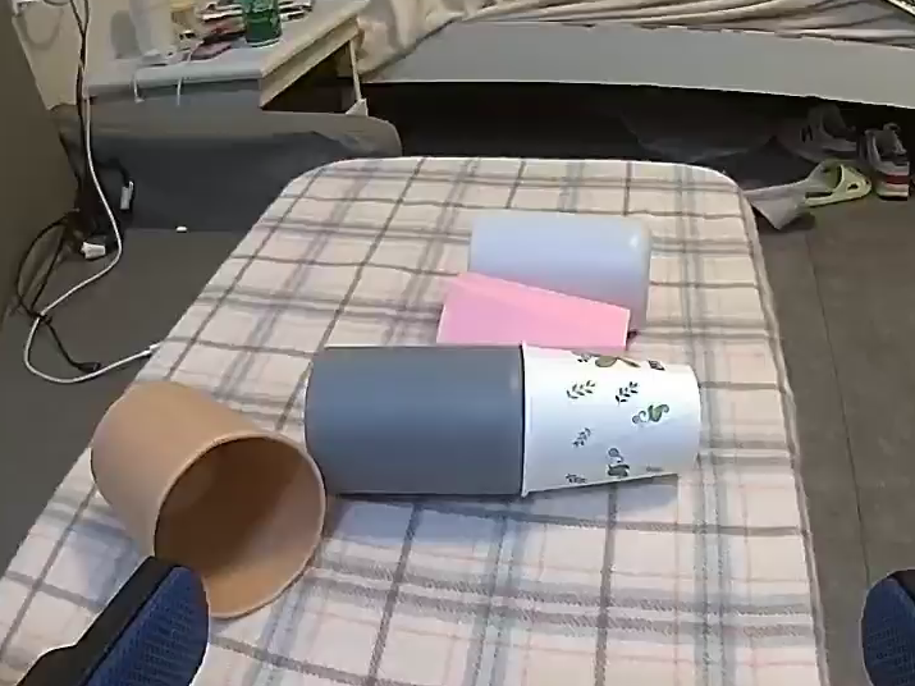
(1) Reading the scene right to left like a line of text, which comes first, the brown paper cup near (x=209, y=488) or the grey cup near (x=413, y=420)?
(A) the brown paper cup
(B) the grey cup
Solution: B
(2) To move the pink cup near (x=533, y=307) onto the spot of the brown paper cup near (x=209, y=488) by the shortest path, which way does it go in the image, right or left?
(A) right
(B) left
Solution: B
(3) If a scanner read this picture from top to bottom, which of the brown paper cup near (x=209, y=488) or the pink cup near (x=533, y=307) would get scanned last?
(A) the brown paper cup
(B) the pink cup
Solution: A
